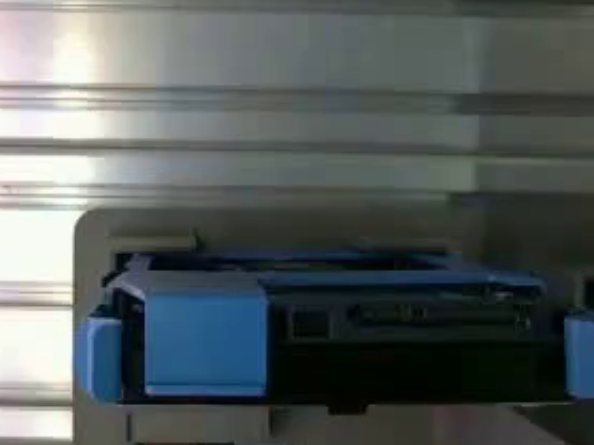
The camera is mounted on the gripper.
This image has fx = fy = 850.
- Does the surface at column 475, row 45 lie beyond 0.2 meters of the camera?
- Yes
- distance camera the surface at column 294, row 69
In meters, please. Use a full sentence.
- The distance from the camera to the surface at column 294, row 69 comes out to 0.343 meters.
- Compute the depth of the surface at column 316, row 109 in camera coordinates. In meters, please. Use a full sentence.
- The surface at column 316, row 109 has a depth from the camera of 0.345 meters.
- How far does the camera sit from the surface at column 94, row 5, in meters? Use a full sentence.
- Along the camera's viewing axis, the surface at column 94, row 5 is 0.333 meters out.
- Find the distance between the surface at column 441, row 175 and the camera. In meters, please. Use a full sentence.
- The surface at column 441, row 175 sits 0.351 meters from the camera.
